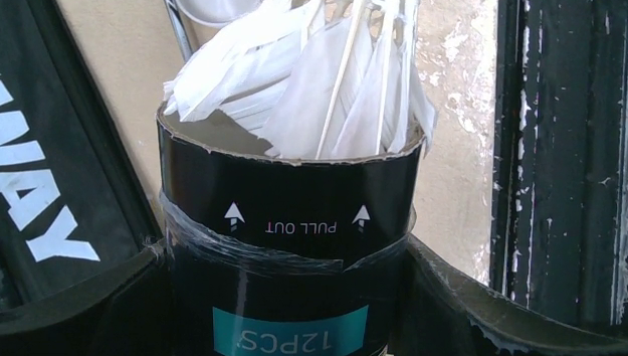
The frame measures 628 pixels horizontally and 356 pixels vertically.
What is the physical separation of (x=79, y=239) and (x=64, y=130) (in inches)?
3.02

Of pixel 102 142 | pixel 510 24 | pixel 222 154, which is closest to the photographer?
pixel 222 154

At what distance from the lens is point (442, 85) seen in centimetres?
27.8

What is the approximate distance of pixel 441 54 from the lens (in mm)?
277

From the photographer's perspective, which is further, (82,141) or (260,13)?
(82,141)

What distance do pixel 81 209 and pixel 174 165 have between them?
0.245 meters

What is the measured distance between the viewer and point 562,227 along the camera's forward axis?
10.46 inches

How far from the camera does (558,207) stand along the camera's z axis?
266 mm

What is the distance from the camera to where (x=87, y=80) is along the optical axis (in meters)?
0.302

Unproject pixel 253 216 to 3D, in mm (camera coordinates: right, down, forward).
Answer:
(-12, 7, 83)

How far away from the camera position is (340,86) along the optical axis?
0.285 ft

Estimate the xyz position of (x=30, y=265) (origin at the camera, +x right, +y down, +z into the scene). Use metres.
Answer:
(-0.201, 0.062, 0.307)

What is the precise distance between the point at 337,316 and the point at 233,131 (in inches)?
1.79

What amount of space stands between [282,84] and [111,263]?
0.251 metres

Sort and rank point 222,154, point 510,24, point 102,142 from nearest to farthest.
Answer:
point 222,154 → point 510,24 → point 102,142

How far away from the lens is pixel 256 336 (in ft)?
0.311

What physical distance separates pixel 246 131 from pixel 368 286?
42 millimetres

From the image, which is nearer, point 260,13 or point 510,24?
point 260,13

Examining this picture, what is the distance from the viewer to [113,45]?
0.994 feet

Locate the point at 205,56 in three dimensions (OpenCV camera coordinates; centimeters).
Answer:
(-2.3, -2.6, 9.2)

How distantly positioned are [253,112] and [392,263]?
0.046 meters

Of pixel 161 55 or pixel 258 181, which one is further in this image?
pixel 161 55

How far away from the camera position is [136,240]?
284mm
